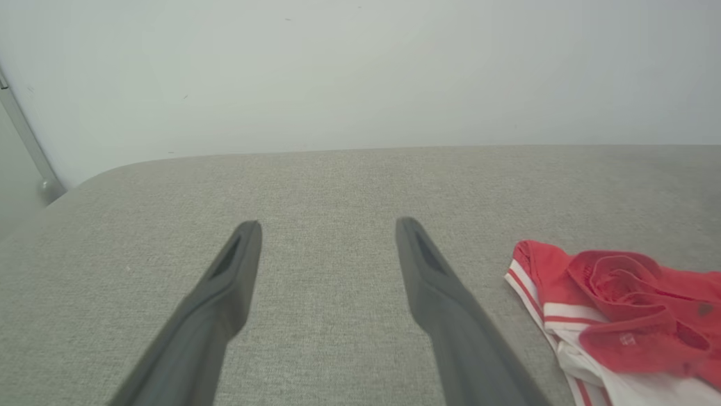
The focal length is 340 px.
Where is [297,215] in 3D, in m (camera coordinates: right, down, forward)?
(-0.061, 0.012, 0.327)

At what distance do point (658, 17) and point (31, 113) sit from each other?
1.186m

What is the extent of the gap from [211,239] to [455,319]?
275mm

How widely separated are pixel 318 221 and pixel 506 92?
0.483 metres

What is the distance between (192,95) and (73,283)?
1.520ft

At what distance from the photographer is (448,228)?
0.303 meters

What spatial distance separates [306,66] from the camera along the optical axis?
0.598 m

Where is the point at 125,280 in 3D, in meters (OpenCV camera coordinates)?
(-0.188, 0.063, 0.258)

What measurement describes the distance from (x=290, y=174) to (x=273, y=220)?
106 mm

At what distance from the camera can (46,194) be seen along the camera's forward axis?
69.2 cm

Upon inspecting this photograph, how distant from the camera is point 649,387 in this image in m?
0.171

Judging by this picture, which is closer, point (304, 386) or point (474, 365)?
point (474, 365)

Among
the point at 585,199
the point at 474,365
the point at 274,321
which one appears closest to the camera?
the point at 474,365

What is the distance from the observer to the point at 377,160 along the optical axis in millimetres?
447

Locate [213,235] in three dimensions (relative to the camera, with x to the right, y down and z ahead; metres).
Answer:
(-0.135, 0.030, 0.303)

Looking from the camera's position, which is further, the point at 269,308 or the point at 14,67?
the point at 14,67

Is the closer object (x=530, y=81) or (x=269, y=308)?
(x=269, y=308)

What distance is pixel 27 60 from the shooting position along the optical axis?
58.3 centimetres

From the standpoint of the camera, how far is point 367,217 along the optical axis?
1.055 ft

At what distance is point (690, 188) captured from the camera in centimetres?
35.9

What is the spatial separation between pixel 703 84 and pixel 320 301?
81.9cm

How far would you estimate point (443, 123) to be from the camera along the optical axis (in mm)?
653

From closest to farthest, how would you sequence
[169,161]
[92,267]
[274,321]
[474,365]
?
[474,365], [274,321], [92,267], [169,161]
